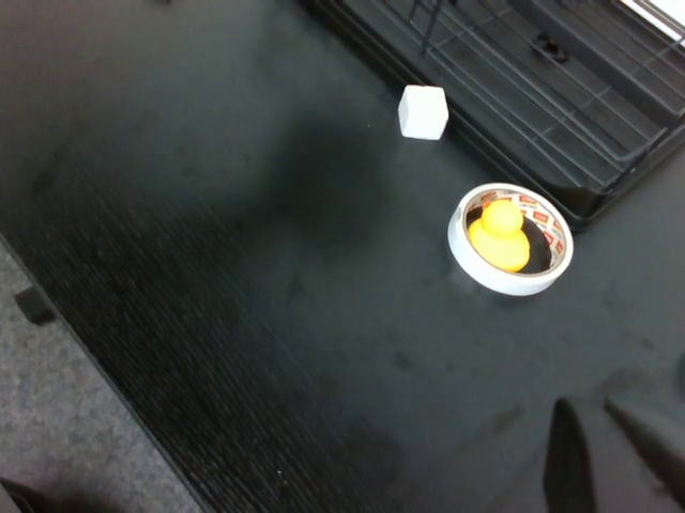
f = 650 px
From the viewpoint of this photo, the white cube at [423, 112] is fifty-five centimetres away.
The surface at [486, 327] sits forty-nine centimetres from the camera.
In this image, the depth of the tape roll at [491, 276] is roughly fifty centimetres.
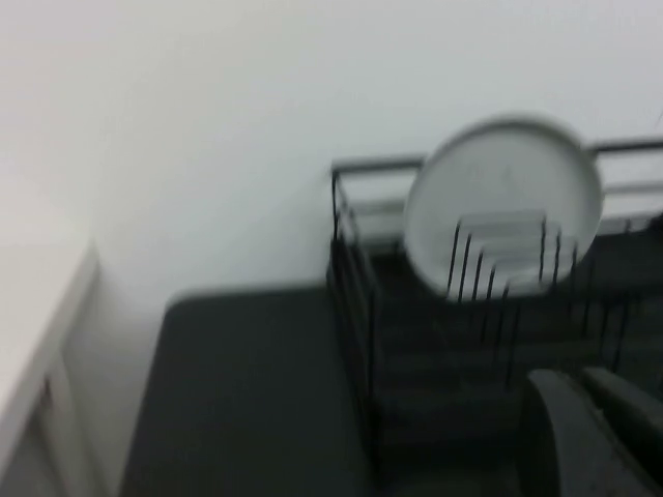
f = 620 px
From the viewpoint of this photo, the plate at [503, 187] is sixty-three centimetres away.
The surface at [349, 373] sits fifty-nine centimetres from the camera.
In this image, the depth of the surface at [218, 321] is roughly seventy centimetres.
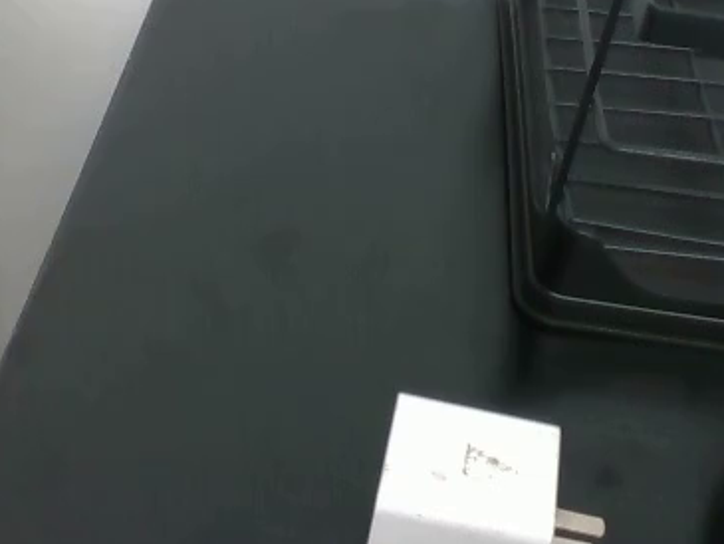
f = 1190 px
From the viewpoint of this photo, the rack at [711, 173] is fifty-five centimetres away.
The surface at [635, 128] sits fifty-eight centimetres from the camera.
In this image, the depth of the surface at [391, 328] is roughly forty-seven centimetres.
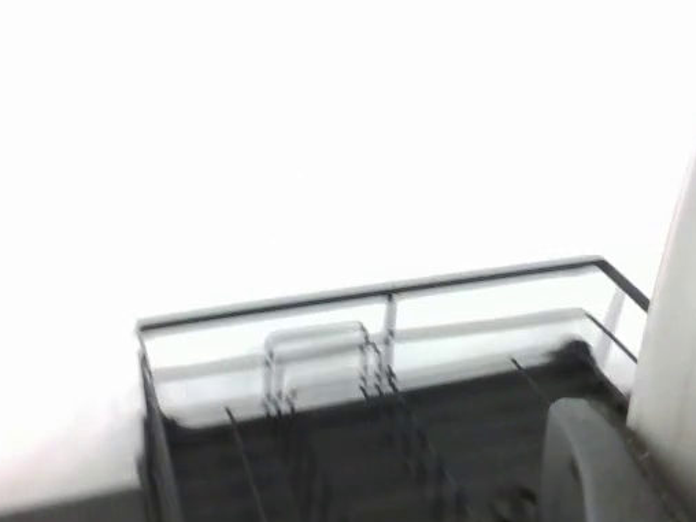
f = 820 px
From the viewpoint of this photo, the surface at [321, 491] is sixty-nine centimetres away.
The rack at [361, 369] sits seventy-seven centimetres from the camera.
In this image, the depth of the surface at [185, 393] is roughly seventy-two centimetres.
